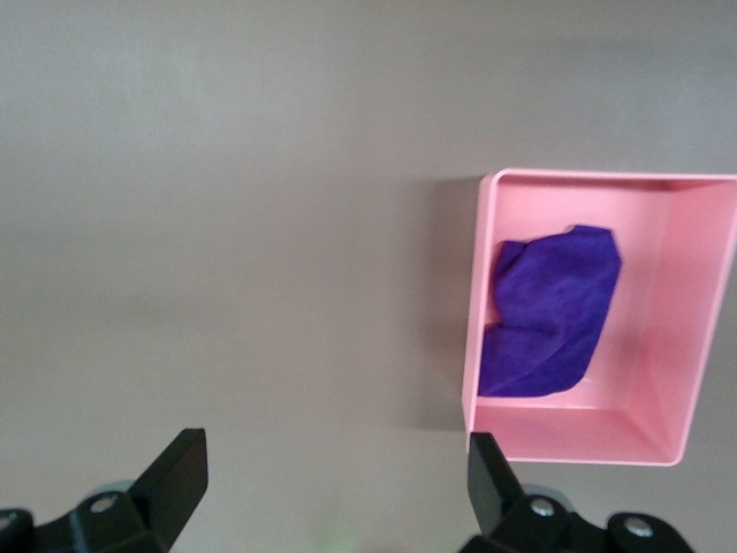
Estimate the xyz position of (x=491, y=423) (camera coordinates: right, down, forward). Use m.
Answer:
(0.151, 0.183, 0.560)

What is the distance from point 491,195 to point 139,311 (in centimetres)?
45.7

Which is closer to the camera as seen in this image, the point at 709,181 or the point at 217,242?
the point at 709,181

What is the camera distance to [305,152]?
0.515 meters

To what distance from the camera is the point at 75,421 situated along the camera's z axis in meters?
0.621

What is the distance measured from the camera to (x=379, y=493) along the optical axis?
639mm

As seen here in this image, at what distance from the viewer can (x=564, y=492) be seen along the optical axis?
62.9 cm

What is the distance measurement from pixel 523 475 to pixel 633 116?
48.4 centimetres

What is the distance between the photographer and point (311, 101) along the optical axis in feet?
1.643

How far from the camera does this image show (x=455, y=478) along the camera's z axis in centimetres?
62.9

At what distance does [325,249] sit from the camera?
0.545 metres

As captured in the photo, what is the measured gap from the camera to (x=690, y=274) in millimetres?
486

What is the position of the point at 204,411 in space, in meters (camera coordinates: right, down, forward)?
(-0.230, 0.184, 0.612)

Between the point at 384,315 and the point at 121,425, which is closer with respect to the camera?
the point at 384,315

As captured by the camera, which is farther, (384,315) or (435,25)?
(384,315)

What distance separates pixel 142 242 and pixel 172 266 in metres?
0.046

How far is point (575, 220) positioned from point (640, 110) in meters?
0.137

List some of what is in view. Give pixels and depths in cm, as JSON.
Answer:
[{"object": "pink bin", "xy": [476, 302], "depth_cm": 50.3}, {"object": "cloth", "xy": [553, 311], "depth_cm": 52.6}]
